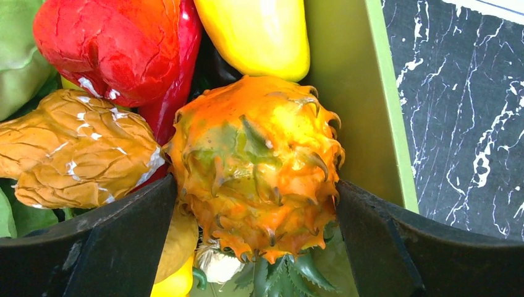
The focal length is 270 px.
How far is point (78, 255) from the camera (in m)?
0.07
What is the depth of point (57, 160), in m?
0.12
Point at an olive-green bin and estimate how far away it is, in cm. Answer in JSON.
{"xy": [386, 104], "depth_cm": 11.8}
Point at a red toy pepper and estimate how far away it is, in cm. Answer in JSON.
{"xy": [117, 44], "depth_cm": 10.9}
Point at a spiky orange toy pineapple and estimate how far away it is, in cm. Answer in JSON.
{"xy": [257, 164], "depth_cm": 11.4}
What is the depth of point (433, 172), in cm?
31.9
